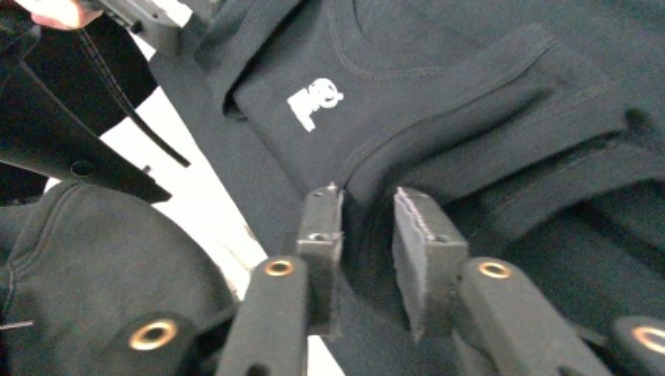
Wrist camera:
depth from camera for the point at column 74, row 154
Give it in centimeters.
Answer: 39.1 cm
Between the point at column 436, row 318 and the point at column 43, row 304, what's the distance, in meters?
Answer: 0.298 m
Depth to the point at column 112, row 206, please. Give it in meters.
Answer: 0.283 m
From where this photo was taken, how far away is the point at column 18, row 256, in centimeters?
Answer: 27.0 cm
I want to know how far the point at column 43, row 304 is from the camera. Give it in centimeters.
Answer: 24.9 cm
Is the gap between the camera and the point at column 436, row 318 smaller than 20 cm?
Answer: yes
